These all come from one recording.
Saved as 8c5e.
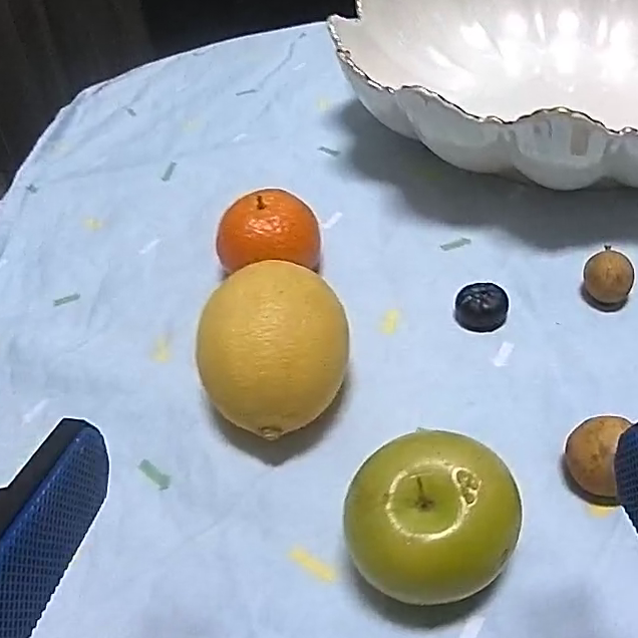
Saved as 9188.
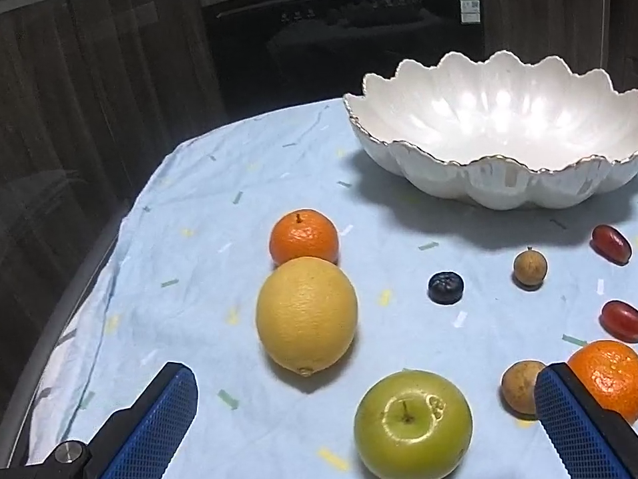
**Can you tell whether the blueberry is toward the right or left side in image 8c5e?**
Right.

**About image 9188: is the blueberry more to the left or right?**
Right.

